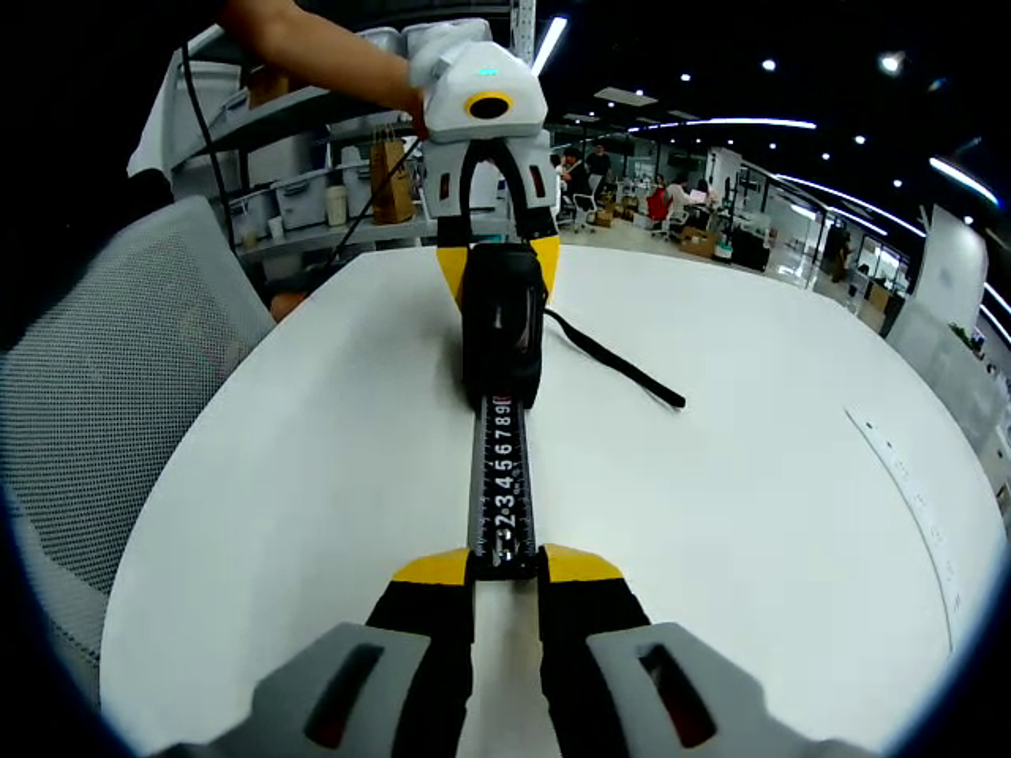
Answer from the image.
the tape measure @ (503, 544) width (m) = 0.024
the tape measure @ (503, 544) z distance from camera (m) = 0.119
